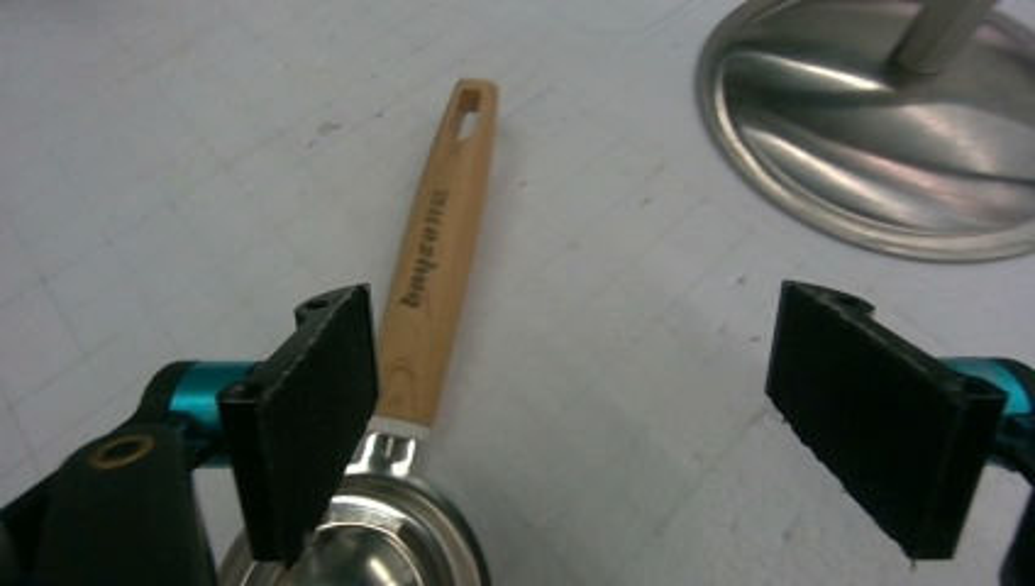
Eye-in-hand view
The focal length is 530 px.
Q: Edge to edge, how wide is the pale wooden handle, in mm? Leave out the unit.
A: 21
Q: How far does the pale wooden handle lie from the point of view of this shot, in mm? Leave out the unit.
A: 158
